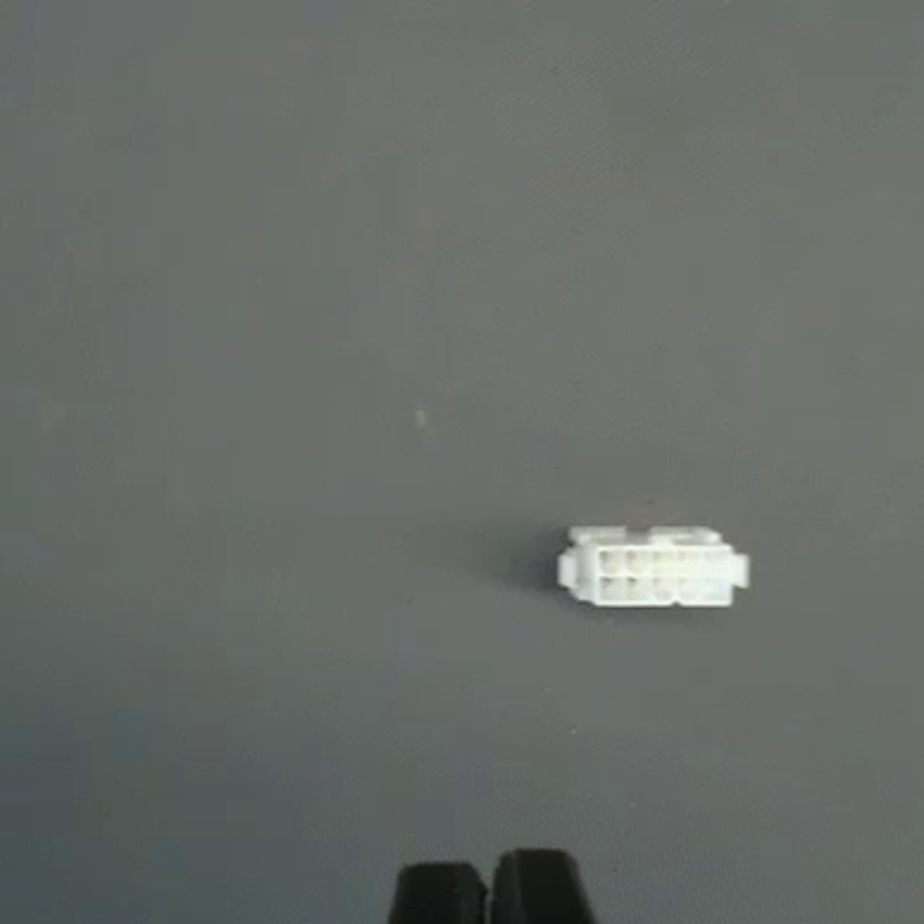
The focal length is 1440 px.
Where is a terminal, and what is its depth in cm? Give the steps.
Location: (653, 572)
Edge pixels: (558, 567), (748, 567)
Span in the image = 748 - 558 = 190 px
Physical span: about 3.2 cm
Depth = focal length * physical span / span in the image = 1440 * 3.2 / 190 = 24.3 cm
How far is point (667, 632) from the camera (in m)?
0.26
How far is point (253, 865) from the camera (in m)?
0.27
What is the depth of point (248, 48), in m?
0.25
